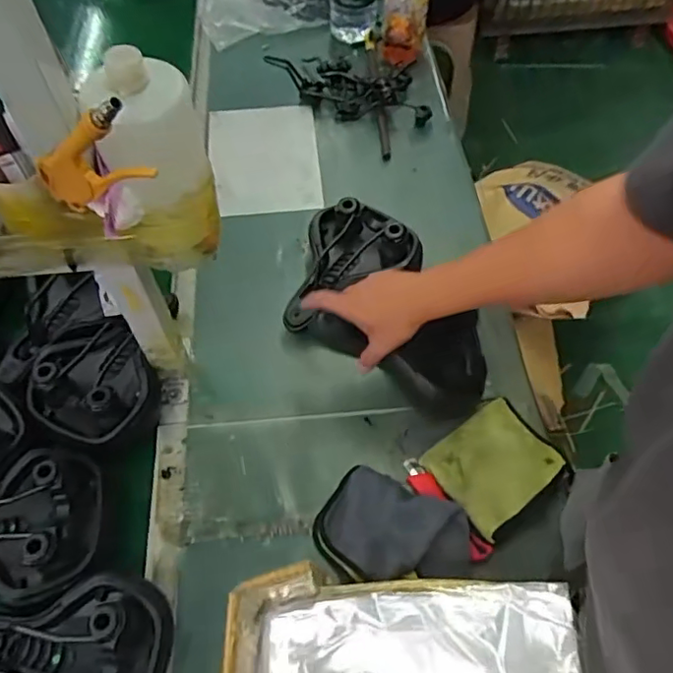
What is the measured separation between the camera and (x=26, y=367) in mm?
824

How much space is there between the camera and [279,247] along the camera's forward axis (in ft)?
3.194

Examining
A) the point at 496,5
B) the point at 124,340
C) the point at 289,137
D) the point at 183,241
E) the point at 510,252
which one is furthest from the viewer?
the point at 496,5

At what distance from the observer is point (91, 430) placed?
0.780 m

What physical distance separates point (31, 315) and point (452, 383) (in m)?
0.619

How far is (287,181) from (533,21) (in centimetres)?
176.0

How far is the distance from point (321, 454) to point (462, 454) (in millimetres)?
194

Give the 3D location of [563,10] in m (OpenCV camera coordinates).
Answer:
(0.878, -1.263, 2.234)

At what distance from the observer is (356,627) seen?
58.5 centimetres

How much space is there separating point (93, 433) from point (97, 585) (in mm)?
210

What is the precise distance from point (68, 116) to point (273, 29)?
97.0cm

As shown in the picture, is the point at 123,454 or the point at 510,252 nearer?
the point at 510,252

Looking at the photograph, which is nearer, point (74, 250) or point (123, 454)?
point (74, 250)

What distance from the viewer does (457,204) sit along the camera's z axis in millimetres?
1099

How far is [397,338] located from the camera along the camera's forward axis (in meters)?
0.658

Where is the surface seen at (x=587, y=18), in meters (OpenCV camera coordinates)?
(0.992, -1.256, 2.277)

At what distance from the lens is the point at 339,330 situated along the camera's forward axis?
695 millimetres

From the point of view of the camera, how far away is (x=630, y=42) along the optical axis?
2.331 m

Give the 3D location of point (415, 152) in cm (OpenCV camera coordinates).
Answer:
(15.0, -34.9, 109.3)

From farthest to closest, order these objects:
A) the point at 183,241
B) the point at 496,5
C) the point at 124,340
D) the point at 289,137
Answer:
the point at 496,5 > the point at 289,137 > the point at 124,340 > the point at 183,241

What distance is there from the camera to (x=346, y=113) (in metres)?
1.152

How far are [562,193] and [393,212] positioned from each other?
583mm

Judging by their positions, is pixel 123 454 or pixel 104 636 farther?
pixel 123 454
